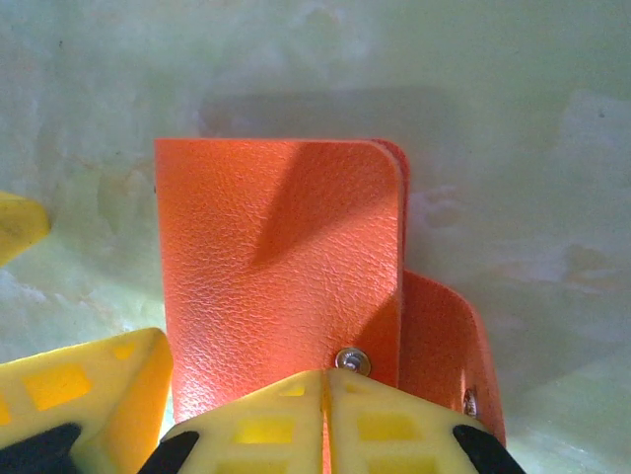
Prompt: Measure the spot at pixel (x=221, y=16) to the spot at pixel (x=568, y=372), straight line. Report lengths in centimeters.
Response: 12.0 cm

Prompt: i need the depth for the spot at pixel (x=270, y=32)
Report lengths in centimeters.
Response: 9.6 cm

Prompt: I'm trying to tell which is farther from the camera, the spot at pixel (x=84, y=288) or the spot at pixel (x=568, y=372).
Response: the spot at pixel (x=84, y=288)

